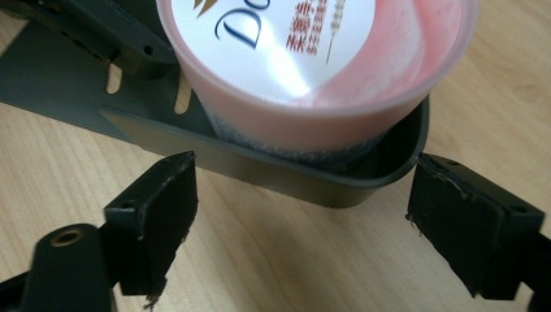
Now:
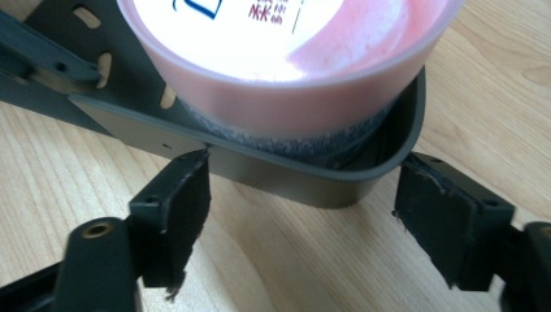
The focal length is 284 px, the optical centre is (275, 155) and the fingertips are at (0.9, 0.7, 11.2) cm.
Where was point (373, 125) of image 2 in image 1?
[383, 136]
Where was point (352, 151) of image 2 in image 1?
[361, 158]
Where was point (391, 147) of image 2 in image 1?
[397, 155]
